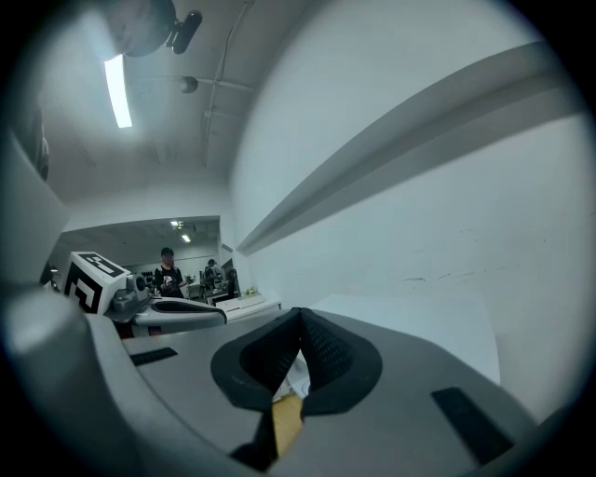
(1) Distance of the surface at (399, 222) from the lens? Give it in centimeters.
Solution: 45.1
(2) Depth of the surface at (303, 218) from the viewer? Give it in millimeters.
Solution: 935
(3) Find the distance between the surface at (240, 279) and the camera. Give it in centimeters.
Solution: 226.2
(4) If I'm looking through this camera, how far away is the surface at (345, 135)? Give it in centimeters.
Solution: 42.0
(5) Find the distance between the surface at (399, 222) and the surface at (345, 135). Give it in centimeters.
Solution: 36.5
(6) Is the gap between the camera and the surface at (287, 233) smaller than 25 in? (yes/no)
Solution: no
